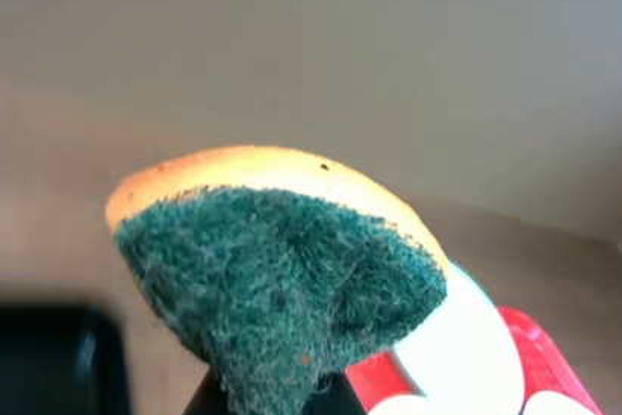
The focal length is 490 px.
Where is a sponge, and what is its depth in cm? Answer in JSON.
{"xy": [286, 282], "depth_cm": 7.1}
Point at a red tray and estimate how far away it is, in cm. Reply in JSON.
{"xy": [377, 380], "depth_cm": 43.4}
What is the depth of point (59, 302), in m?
0.297
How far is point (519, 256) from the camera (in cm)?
77.9
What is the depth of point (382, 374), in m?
0.441
